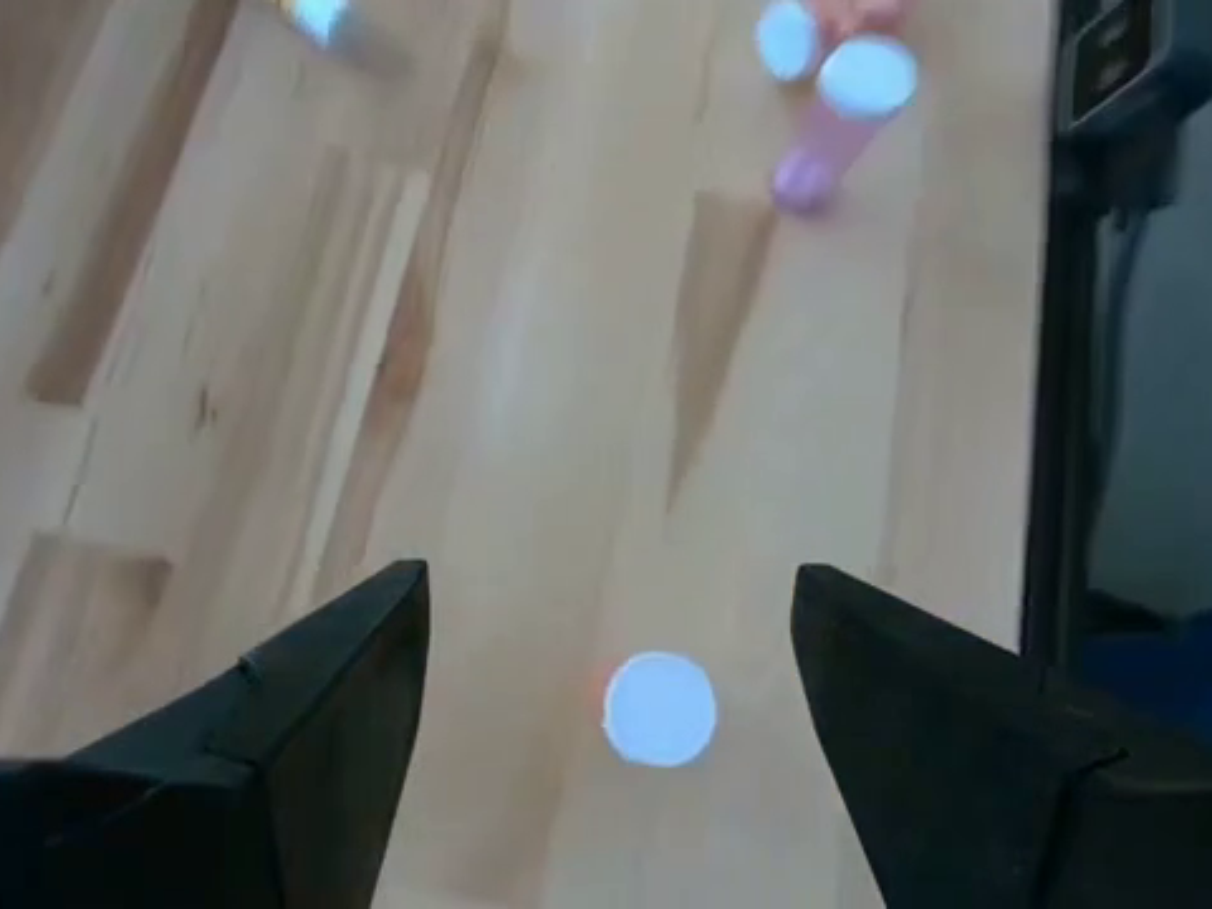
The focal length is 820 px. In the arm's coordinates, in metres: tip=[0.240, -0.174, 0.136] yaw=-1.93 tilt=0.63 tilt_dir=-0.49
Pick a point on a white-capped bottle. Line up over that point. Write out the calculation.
White-capped bottle: at (660, 708)
Going straight down, the gripper lands at: (542, 655)
Error right in the image ≈ 0.022 m
Error up in the image ≈ -0.015 m
Image right, in the arm's axes = (cos(yaw), sin(yaw)) = (cos(-1.93), sin(-1.93)) = (-0.352, -0.936)
Image up, in the arm's axes = (-sin(yaw), cos(yaw)) = (0.936, -0.352)
Move = error right × image right + error up × image up = 0.022 × (-0.352, -0.936) + (-0.015) × (0.936, -0.352) = (-0.022, -0.015) m
New position = tip + move = (0.240, -0.174) + (-0.022, -0.015) = (0.218, -0.189) m
Distance to move = √((-0.022)² + (-0.015)²) = 0.027 m
Lined up before moving (within 0.02 m)? 0.027 ≥ 0.02, so no
